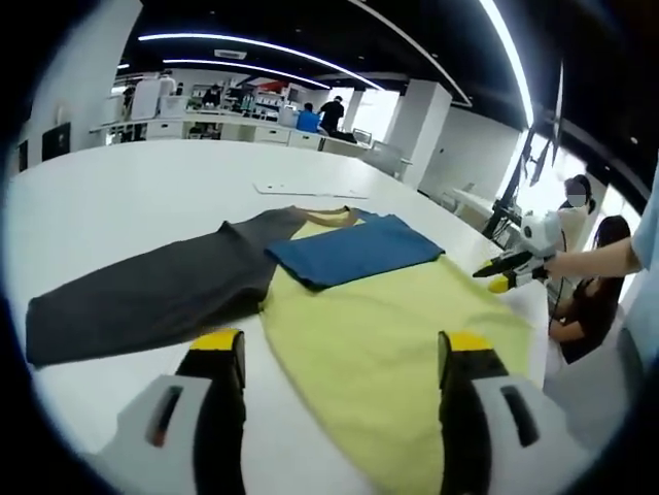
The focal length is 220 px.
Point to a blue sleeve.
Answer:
(355, 251)

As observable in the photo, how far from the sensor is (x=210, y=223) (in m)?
0.271

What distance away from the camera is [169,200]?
0.283m

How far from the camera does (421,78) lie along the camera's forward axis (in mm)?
3425

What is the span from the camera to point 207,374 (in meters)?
0.061

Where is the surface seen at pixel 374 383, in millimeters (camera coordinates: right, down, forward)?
(28, 112, 146)

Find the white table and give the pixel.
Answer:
(124, 196)

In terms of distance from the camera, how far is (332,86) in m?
5.602

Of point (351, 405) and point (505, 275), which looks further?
point (505, 275)

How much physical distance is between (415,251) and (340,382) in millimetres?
274

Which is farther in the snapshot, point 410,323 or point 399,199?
point 399,199

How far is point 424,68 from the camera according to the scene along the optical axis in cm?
297.5

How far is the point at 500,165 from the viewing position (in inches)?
134.79

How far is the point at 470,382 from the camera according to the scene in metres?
0.058

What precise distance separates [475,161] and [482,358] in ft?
16.733

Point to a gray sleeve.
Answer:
(144,294)

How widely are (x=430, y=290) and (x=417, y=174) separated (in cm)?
447.0

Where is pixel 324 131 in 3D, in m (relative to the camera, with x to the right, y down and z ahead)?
(-0.188, -1.456, 2.602)

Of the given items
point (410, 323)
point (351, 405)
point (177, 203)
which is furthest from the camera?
point (177, 203)

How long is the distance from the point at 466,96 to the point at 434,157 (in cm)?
176.0

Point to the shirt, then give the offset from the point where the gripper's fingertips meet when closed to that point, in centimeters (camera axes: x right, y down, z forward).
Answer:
(391, 340), offset (5.3, 4.4, 6.4)
